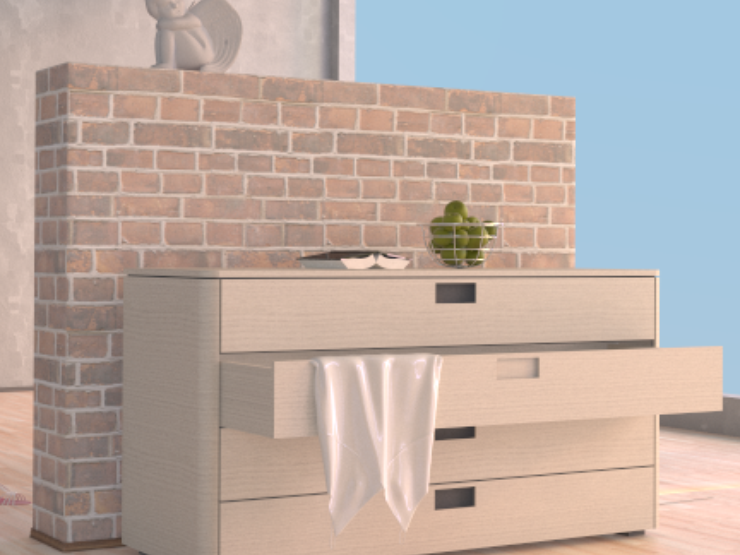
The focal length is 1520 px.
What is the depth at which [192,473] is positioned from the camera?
2.96 m

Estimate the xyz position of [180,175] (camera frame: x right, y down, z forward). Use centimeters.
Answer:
(-42, -23, 338)

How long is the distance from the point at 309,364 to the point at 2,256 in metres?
4.42

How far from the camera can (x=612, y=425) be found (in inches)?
137

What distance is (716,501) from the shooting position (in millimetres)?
4087

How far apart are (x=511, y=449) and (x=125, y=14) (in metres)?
4.49

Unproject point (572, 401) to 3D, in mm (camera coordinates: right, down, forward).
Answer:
(411, 252, 3139)

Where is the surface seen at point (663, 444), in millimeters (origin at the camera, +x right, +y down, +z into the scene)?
(997, 568, 5283)

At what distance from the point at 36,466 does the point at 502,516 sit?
3.41ft

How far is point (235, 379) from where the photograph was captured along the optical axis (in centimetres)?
289

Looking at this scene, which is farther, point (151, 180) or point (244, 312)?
point (151, 180)

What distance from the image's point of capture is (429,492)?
3.21m

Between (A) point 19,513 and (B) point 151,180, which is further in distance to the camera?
(A) point 19,513

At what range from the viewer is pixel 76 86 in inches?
128

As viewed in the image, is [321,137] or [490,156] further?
[490,156]

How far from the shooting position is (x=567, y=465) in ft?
11.2

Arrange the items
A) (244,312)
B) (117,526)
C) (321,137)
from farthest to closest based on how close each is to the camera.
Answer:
(321,137) > (117,526) > (244,312)

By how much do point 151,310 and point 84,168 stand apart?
0.37 meters

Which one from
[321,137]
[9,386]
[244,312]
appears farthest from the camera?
[9,386]

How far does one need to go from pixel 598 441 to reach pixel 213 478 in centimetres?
97

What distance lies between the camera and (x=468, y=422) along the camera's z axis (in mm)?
2997

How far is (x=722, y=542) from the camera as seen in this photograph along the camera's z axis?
350cm

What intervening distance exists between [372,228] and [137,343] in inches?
28.9
